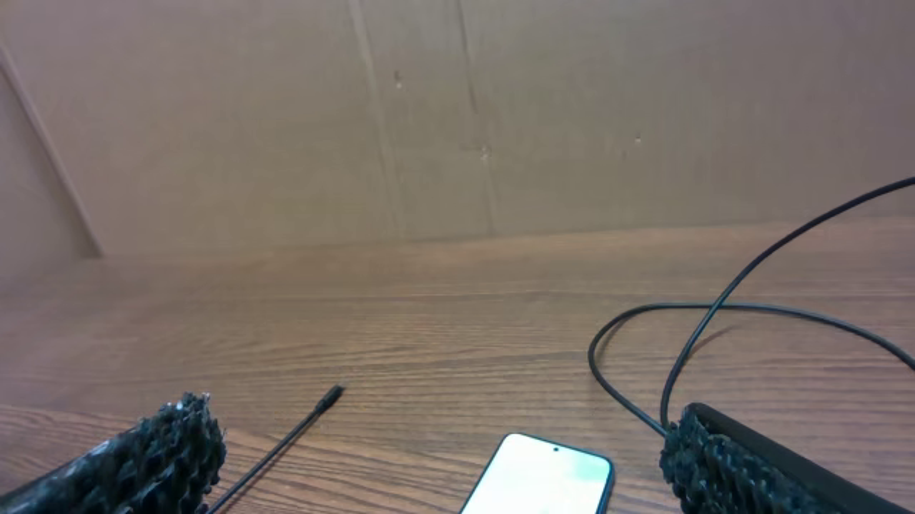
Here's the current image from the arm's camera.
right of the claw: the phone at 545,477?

Yes

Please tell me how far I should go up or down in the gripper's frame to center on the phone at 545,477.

Down: 16.6 cm

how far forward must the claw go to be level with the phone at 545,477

12.6 cm

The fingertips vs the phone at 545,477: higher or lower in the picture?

Higher

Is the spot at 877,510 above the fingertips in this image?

No

